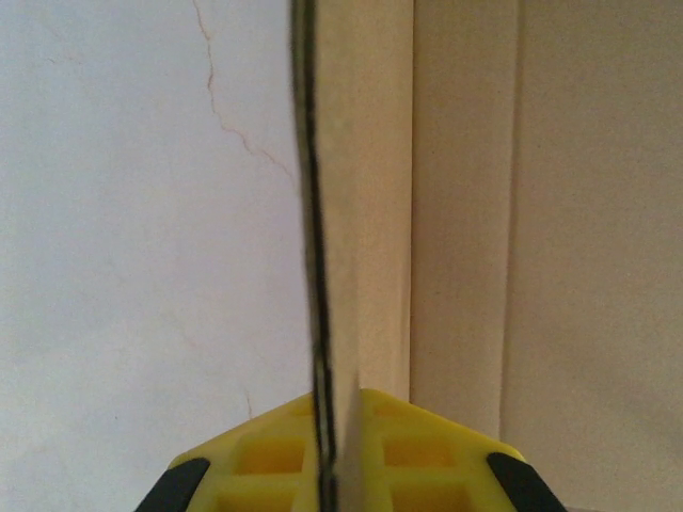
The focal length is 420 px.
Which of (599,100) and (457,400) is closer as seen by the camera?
(599,100)

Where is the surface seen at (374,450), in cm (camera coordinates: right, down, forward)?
(0.5, 3.1, 6.6)

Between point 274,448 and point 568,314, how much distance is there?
19.4cm

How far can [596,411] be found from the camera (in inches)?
8.74

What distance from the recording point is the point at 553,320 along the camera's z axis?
0.718ft

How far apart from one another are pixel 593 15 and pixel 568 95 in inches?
1.41

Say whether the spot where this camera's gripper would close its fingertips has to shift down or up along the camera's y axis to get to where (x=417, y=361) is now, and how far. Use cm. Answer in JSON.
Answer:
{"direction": "down", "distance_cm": 2.5}

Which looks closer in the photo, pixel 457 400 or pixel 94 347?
pixel 457 400

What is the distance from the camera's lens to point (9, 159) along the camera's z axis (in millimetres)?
271

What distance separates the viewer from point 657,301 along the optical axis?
20.7 cm

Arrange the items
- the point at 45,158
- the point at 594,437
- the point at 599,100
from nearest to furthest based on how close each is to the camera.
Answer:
the point at 599,100 < the point at 594,437 < the point at 45,158

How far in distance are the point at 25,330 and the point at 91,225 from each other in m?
0.10

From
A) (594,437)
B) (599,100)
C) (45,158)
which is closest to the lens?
(599,100)

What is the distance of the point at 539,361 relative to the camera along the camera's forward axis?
0.22m

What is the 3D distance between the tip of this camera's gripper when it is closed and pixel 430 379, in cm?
15.5

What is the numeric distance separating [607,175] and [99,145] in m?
0.28

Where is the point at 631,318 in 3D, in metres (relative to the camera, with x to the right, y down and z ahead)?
(0.147, 0.032, 0.211)

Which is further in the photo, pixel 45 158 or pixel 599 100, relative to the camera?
pixel 45 158

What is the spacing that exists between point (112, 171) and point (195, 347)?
121 mm

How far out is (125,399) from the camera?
0.28m

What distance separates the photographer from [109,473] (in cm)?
29.6

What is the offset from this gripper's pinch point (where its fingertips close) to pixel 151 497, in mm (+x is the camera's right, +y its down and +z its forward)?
(-27, -3, -38)

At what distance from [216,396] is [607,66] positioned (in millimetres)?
282

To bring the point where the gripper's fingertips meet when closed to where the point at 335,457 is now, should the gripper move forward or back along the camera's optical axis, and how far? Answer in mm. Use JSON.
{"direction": "back", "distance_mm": 29}

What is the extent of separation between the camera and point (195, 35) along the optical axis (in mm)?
233

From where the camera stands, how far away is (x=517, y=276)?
0.717ft

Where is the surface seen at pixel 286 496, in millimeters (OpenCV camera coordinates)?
(-8, 34, 59)
